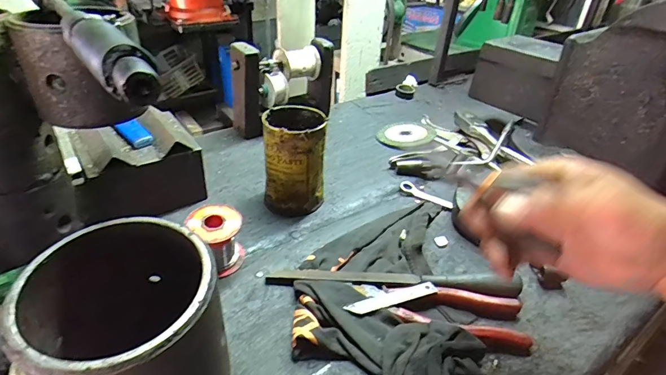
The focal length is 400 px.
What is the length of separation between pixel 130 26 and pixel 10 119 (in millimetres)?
122

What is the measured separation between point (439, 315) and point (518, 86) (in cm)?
44.0

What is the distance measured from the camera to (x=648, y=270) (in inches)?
10.24

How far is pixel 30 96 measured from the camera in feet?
1.070

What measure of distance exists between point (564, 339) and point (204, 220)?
0.355 metres

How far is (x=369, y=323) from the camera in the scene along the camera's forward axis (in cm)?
35.9

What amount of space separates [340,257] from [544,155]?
14.81 inches

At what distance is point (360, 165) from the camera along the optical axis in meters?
0.595

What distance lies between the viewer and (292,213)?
0.486 m

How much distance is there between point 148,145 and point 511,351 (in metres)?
0.434

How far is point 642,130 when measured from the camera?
50.4 centimetres

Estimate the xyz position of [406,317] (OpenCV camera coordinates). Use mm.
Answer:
(66, 118, 361)

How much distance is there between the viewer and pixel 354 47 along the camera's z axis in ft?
3.021

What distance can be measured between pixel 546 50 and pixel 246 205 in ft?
1.791

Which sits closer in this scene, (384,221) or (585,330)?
(585,330)

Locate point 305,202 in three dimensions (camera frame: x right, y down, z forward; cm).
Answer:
(-3.4, 1.8, 48.2)

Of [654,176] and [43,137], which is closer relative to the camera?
[43,137]

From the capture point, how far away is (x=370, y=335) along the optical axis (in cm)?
35.3

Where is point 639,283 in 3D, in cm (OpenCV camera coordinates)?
(21.0, 6.5, 27.1)

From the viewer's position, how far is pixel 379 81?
2.847 feet

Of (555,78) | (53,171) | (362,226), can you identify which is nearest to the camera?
(53,171)

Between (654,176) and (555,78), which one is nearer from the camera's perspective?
(654,176)

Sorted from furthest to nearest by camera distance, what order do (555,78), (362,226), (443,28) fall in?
(443,28) → (555,78) → (362,226)
